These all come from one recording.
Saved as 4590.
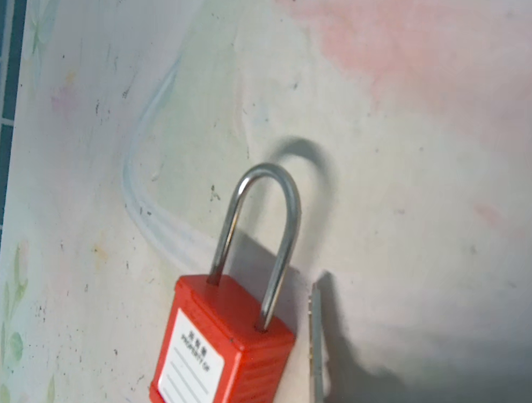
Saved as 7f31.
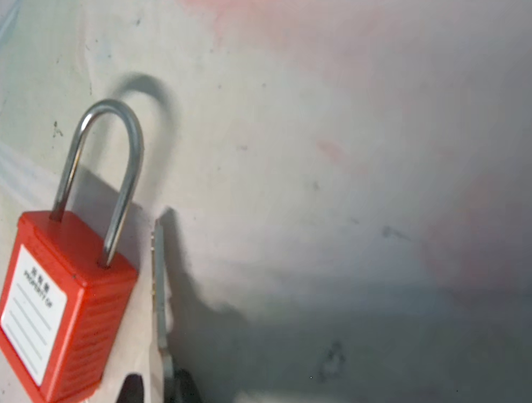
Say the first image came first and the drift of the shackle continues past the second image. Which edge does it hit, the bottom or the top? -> the top
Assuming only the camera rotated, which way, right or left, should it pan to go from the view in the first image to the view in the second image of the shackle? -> right
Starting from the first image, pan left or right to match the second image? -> right
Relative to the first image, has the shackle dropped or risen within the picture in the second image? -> risen
